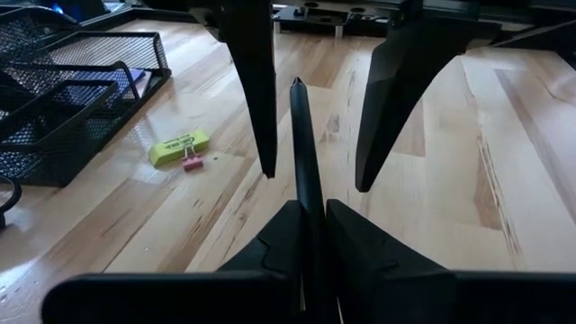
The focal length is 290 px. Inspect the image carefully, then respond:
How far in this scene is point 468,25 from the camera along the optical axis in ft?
0.315

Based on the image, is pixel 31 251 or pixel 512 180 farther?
pixel 512 180

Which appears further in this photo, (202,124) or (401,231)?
(202,124)

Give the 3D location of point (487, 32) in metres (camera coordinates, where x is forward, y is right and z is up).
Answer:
(0.099, 0.068, 0.045)

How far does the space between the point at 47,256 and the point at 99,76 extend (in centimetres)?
17.0

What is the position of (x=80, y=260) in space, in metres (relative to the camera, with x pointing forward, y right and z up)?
(0.172, -0.125, -0.057)

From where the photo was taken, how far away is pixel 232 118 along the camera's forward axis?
29.0 cm

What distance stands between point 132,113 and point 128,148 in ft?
0.197

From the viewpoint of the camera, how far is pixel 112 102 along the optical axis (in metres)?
0.265

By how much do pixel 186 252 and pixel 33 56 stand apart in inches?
8.97

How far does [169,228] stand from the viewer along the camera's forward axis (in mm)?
189

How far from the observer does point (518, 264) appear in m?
0.165

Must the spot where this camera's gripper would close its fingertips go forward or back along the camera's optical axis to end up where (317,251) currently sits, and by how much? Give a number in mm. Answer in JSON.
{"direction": "back", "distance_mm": 19}

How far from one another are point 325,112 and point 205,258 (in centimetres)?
18.6

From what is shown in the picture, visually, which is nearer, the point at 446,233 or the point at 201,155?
the point at 446,233

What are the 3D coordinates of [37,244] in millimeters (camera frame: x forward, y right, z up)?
(180, -158, -50)

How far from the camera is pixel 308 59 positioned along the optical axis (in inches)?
16.03

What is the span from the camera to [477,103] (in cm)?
30.5

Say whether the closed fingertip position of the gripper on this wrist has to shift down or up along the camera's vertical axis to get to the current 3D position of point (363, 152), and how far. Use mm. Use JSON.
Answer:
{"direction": "up", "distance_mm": 24}

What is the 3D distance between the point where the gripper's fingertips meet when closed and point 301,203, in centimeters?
1.1

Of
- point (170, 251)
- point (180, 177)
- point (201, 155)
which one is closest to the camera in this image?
point (170, 251)

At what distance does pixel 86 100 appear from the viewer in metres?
0.278

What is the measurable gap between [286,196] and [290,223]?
0.126 meters

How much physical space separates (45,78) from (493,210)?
379 millimetres

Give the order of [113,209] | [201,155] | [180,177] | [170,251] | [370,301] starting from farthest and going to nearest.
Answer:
[201,155], [180,177], [113,209], [170,251], [370,301]

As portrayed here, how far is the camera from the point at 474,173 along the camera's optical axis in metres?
0.223

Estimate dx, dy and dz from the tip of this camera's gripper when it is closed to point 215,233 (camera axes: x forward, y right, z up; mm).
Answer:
(75, -57, -25)
